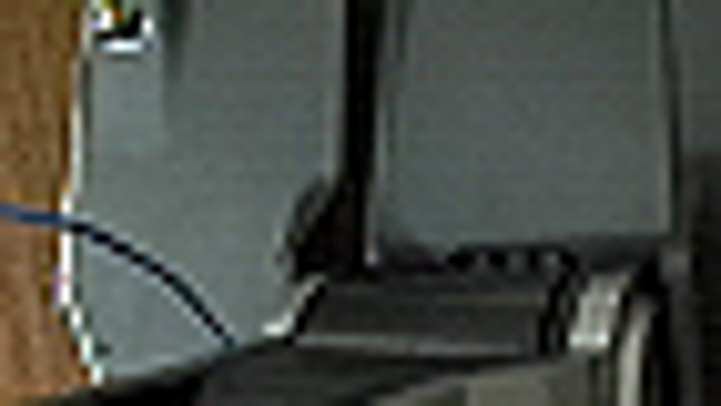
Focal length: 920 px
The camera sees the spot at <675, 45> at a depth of 42.3 cm.
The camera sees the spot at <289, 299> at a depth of 48.6 cm.
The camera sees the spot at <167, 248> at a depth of 58.9 cm.
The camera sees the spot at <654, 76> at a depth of 45.4 cm.
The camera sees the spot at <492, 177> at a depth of 51.4 cm.
